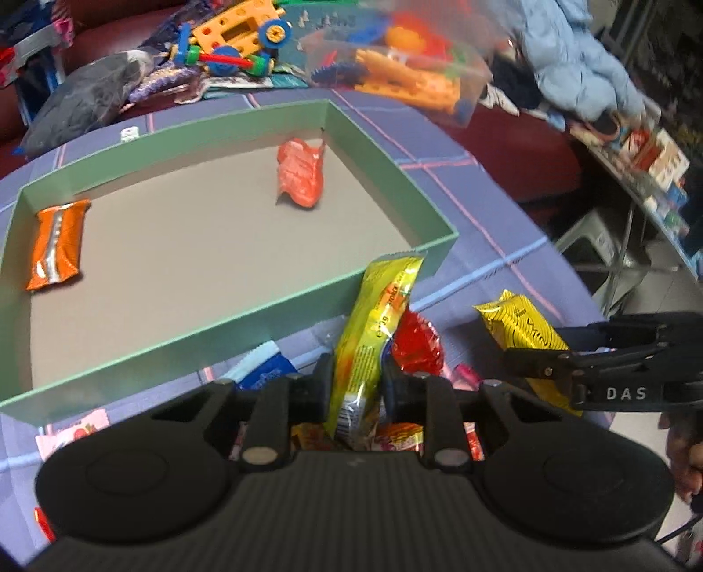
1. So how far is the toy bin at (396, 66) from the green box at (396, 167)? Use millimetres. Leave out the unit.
411
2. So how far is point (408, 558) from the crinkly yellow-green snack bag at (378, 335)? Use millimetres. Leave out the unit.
110
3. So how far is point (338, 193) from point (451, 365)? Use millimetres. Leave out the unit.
206
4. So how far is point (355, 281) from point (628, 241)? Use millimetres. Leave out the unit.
994
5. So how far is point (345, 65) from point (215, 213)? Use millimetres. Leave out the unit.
484
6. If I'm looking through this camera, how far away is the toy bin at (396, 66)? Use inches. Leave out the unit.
21.5
